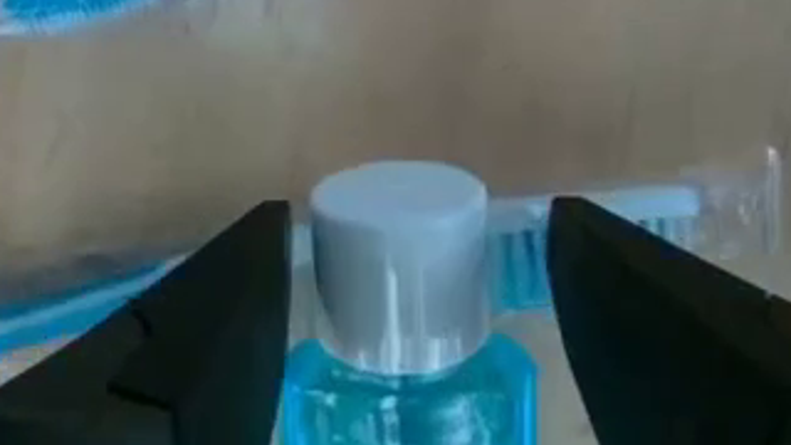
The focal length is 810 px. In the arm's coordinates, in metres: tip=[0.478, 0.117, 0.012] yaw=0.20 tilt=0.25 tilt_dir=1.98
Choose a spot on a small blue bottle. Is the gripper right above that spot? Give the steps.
Small blue bottle: pixel (404, 384)
Spot straight below the gripper: (437, 241)
Offset right in the picture ≈ -0.005 m
Offset up in the picture ≈ -0.014 m
Picture right, in the arm's axes = (cos(yaw), sin(yaw)) = (cos(0.20), sin(0.20)) = (0.980, 0.199)
Picture up, in the arm's axes = (-sin(yaw), cos(yaw)) = (-0.199, 0.980)
Move = offset right * picture right + offset up * picture up = -0.005 * (0.980, 0.199) + (-0.014) * (-0.199, 0.980) = (-0.002, -0.015) m
New position = tip + move = (0.478, 0.117) + (-0.002, -0.015) = (0.476, 0.102) m
Length of the move = sqrt((-0.002)^2 + (-0.015)^2) = 0.015 m
Lined up (within 0.02 m)? 0.015 < 0.02, so yes
